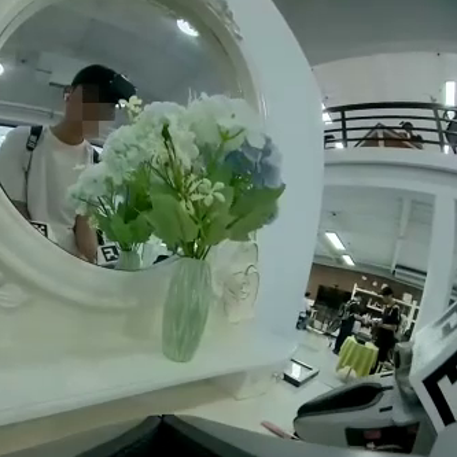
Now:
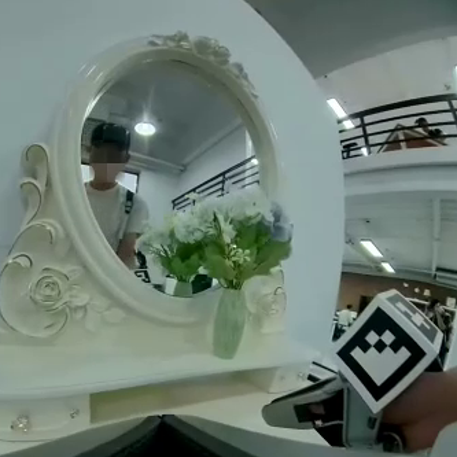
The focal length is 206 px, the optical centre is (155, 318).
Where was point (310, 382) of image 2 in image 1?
[287, 383]
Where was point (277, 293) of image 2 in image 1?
[249, 272]
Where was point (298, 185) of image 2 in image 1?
[280, 150]
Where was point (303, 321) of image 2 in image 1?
[274, 308]
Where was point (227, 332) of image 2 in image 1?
[182, 323]
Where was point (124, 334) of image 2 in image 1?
[28, 324]
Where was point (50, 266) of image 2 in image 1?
out of view
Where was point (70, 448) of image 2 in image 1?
on the gripper
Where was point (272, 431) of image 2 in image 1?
out of view
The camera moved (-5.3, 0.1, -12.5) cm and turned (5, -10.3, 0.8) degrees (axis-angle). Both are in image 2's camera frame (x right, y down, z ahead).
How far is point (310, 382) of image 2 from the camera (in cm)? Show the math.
Same point in image 1: (287, 383)
Lens distortion: too large to triangulate
Depth by eye ~ 48.4 cm
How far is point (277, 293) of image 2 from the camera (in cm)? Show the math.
Same point in image 1: (249, 272)
Lens distortion: too large to triangulate
Depth by eye ~ 50.9 cm
